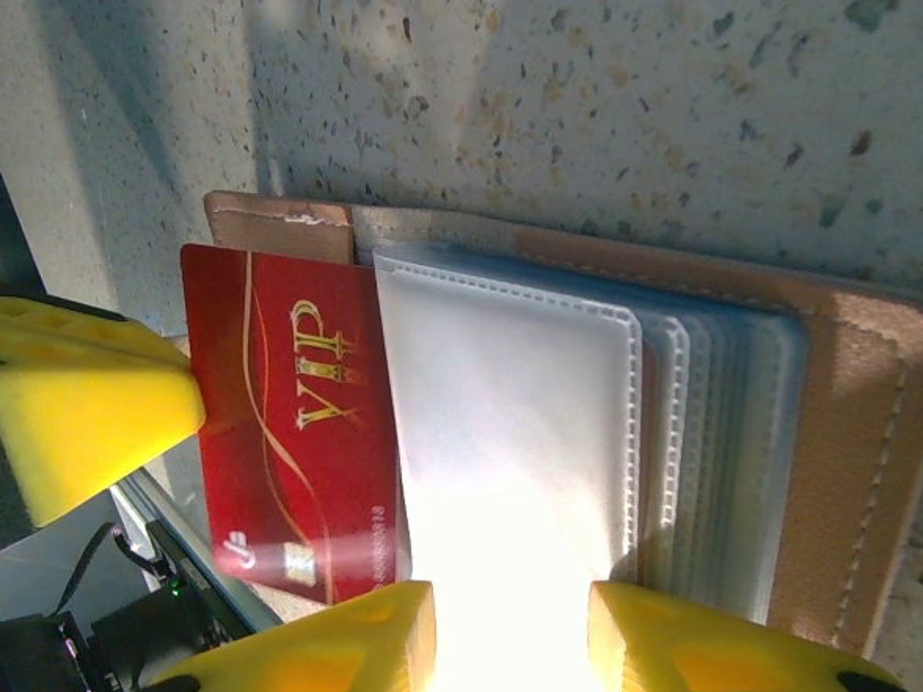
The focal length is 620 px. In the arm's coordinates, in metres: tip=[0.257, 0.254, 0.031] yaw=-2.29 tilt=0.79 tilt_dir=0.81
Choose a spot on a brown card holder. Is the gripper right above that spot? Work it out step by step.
Brown card holder: pixel (884, 346)
Going straight down, the gripper lands at: (553, 581)
Gap right in the picture: about 0.034 m
Gap up in the picture: about 0.046 m
Picture right, in the arm's axes = (cos(yaw), sin(yaw)) = (cos(-2.29), sin(-2.29)) = (-0.659, -0.752)
Picture up, in the arm's axes = (-sin(yaw), cos(yaw)) = (0.752, -0.659)
Move = gap right * picture right + gap up * picture up = 0.034 * (-0.659, -0.752) + 0.046 * (0.752, -0.659) = (0.012, -0.056) m
New position = tip + move = (0.257, 0.254) + (0.012, -0.056) = (0.269, 0.198) m
Distance to move = sqrt(0.012^2 + (-0.056)^2) = 0.057 m
Lined up (within 0.02 m)? 0.057 >= 0.02, so no
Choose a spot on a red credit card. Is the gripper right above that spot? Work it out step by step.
Red credit card: pixel (299, 446)
Going straight down, the gripper lands at: (553, 581)
Gap right in the picture: about -0.068 m
Gap up in the picture: about 0.000 m
Picture right, in the arm's axes = (cos(yaw), sin(yaw)) = (cos(-2.29), sin(-2.29)) = (-0.659, -0.752)
Picture up, in the arm's axes = (-sin(yaw), cos(yaw)) = (0.752, -0.659)
Move = gap right * picture right + gap up * picture up = -0.068 * (-0.659, -0.752) + 0.000 * (0.752, -0.659) = (0.045, 0.051) m
New position = tip + move = (0.257, 0.254) + (0.045, 0.051) = (0.302, 0.305) m
Distance to move = sqrt(0.045^2 + 0.051^2) = 0.068 m
Lined up (within 0.02 m)? 0.068 >= 0.02, so no
